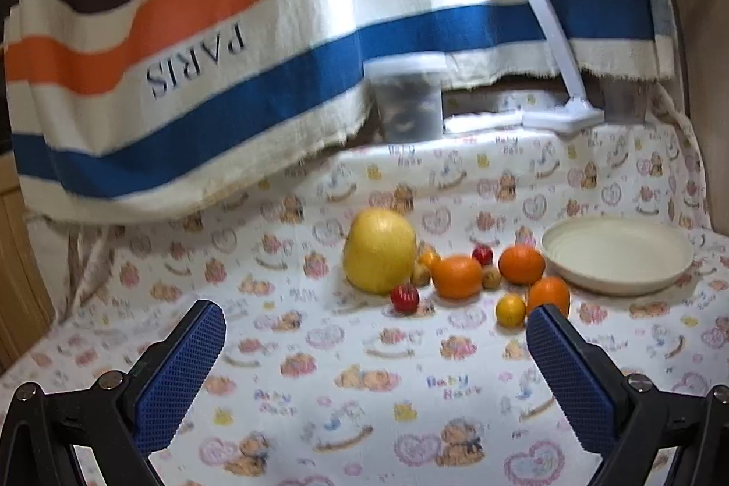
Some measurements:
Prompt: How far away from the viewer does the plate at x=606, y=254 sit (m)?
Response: about 0.355 m

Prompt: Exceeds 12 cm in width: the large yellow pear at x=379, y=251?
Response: no

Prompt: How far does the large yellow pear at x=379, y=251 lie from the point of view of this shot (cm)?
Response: about 34.2 cm

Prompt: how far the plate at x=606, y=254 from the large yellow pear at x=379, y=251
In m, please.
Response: about 0.270 m

